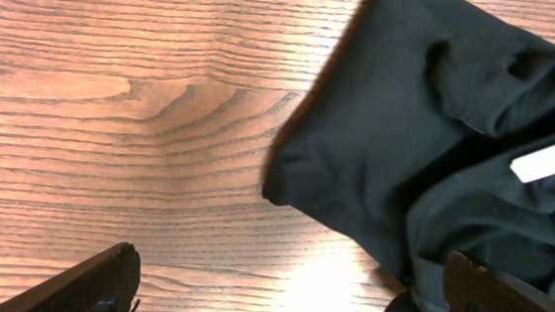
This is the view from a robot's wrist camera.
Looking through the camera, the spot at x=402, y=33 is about 0.184 m away.
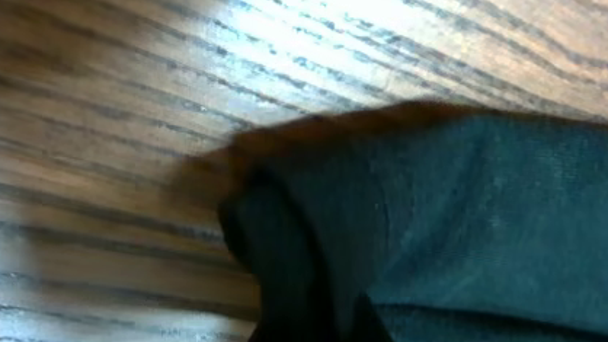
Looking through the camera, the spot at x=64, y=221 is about 0.079 m away.
